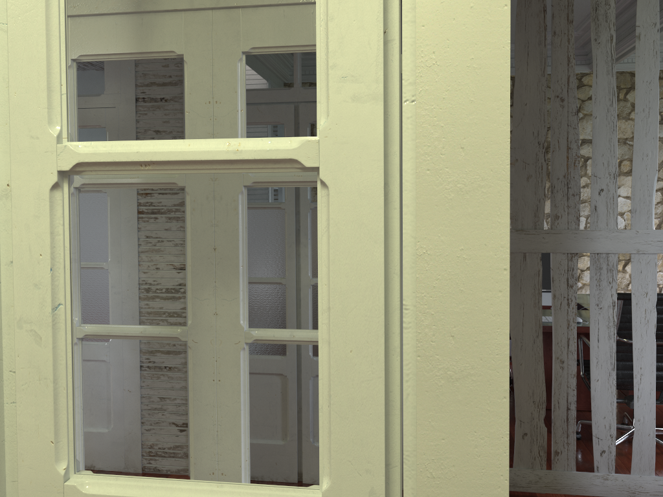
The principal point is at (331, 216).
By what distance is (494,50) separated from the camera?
613 mm

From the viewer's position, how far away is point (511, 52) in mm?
5578

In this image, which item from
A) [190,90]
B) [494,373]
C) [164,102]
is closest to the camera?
[494,373]

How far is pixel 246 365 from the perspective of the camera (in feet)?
5.28

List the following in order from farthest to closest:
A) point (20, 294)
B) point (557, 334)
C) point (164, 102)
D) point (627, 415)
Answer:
point (627, 415)
point (164, 102)
point (557, 334)
point (20, 294)

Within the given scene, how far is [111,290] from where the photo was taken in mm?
3264

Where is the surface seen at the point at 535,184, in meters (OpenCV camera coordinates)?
(1.05, -0.16, 2.95)

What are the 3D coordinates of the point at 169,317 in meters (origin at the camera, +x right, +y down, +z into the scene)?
(-0.91, 0.57, 3.23)

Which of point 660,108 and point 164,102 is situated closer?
point 164,102

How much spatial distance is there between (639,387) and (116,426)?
284 cm

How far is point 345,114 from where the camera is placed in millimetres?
677

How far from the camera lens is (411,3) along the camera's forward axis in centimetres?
66

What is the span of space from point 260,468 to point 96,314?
1.28 metres

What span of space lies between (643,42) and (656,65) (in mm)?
130

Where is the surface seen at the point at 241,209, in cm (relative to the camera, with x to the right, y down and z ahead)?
(-25, -2, 159)

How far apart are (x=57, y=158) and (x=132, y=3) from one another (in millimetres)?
1030

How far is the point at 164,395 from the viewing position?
325cm

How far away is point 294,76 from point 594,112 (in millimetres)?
1557

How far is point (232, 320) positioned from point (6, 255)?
87 cm

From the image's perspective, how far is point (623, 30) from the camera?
4.60 meters

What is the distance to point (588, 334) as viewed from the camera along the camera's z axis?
13.6 ft

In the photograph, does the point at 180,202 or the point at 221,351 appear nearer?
the point at 221,351

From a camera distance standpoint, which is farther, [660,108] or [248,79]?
[660,108]
